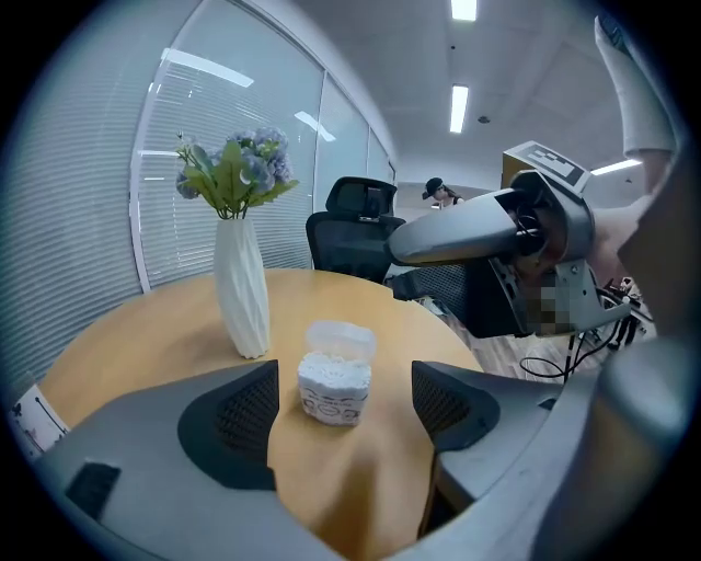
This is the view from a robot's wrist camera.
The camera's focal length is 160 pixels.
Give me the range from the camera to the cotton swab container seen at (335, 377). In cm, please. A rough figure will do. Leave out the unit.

14

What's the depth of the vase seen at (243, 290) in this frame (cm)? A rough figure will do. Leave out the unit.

19

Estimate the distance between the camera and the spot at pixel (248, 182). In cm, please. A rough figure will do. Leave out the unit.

15

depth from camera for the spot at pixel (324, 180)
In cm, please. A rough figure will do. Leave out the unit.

131

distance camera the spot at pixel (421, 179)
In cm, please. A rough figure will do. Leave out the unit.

357

